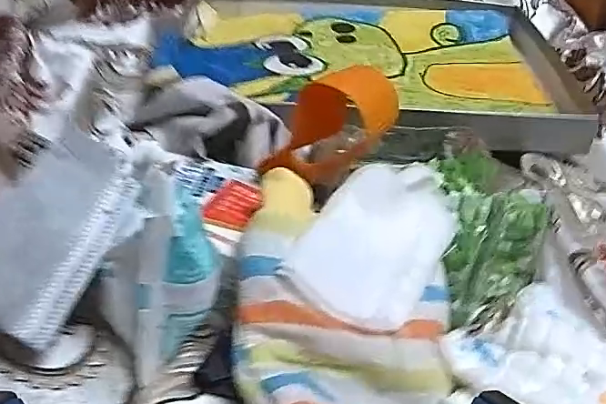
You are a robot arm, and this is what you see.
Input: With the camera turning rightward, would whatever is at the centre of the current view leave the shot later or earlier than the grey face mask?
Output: later
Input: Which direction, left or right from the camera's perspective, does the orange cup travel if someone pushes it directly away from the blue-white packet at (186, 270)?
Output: right
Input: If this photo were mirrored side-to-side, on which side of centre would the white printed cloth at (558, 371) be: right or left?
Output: left
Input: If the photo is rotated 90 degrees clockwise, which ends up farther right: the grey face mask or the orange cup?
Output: the orange cup
